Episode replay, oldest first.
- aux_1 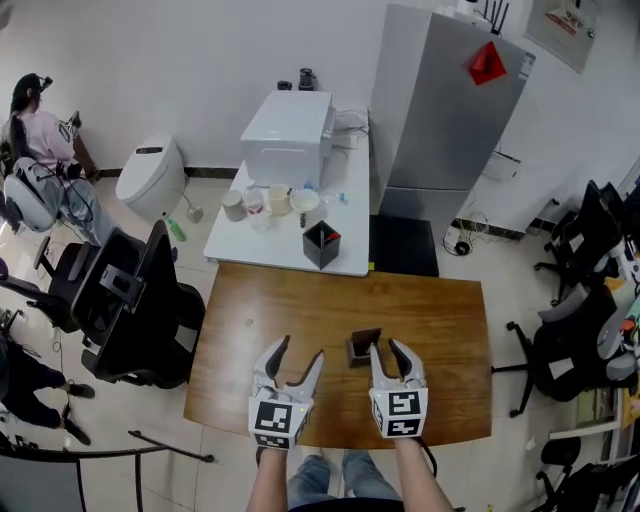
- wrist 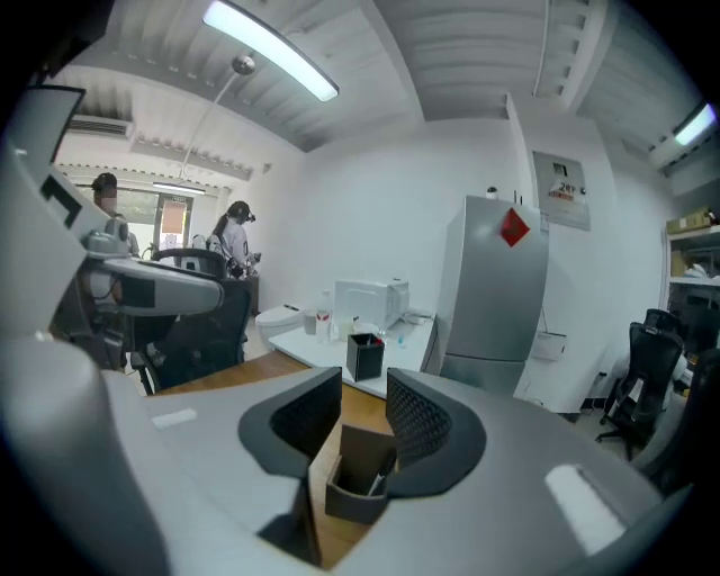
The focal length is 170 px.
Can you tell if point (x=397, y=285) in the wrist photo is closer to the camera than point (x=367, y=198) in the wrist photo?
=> yes
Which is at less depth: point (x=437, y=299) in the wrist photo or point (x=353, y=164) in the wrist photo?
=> point (x=437, y=299) in the wrist photo
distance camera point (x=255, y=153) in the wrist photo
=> Around 217 cm.
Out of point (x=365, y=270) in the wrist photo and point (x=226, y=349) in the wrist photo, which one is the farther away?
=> Point (x=365, y=270) in the wrist photo, it's more distant.
